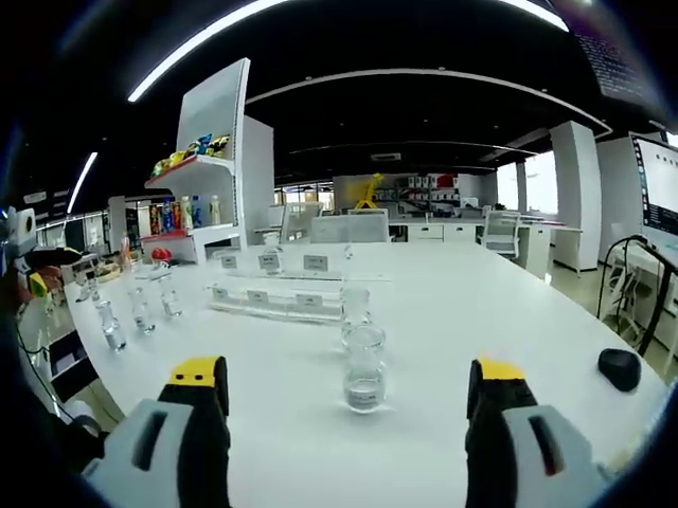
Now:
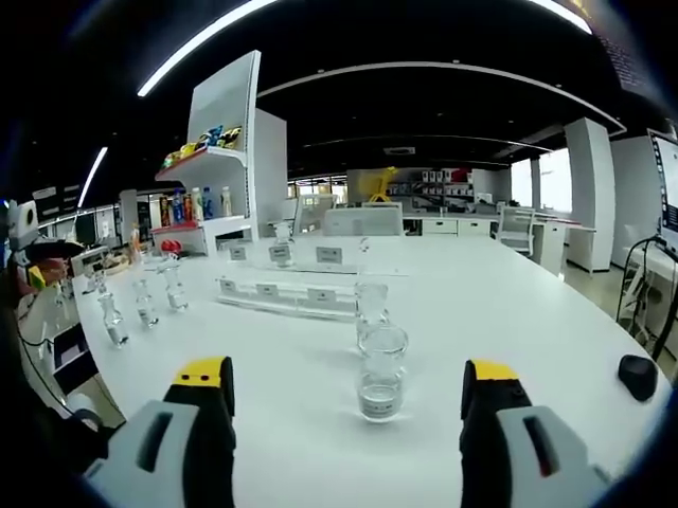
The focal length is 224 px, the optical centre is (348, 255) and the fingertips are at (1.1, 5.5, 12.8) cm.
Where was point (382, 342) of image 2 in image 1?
[362, 337]
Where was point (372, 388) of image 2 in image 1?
[356, 383]
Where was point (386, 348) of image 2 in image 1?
[365, 343]
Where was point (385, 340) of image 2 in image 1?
[364, 336]
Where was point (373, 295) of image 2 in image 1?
[356, 299]
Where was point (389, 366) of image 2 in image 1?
[370, 361]
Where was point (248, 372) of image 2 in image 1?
[242, 377]
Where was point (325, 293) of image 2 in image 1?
[313, 298]
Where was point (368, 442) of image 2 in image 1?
[354, 433]
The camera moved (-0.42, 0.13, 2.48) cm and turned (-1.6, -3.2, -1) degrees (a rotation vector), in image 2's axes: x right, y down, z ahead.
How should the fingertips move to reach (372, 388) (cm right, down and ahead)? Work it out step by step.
In image 1: (356, 383)
Lens distortion: too large to triangulate
Depth ≈ 16.3 cm
Right of the camera ≈ 2.0 cm
Down from the camera ≈ 11.2 cm
Offset = (right, down, depth) - fingertips = (2.0, 11.2, 16.3) - (1.1, 5.5, 12.8) = (0.9, 5.7, 3.5) cm
Between the fingers? no
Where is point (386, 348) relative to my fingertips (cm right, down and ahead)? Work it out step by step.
In image 1: (365, 343)
Lens distortion: too large to triangulate
Depth ≈ 15.4 cm
Right of the camera ≈ 2.8 cm
Down from the camera ≈ 6.9 cm
Offset = (right, down, depth) - fingertips = (2.8, 6.9, 15.4) - (1.1, 5.5, 12.8) = (1.7, 1.4, 2.6) cm
Between the fingers? no
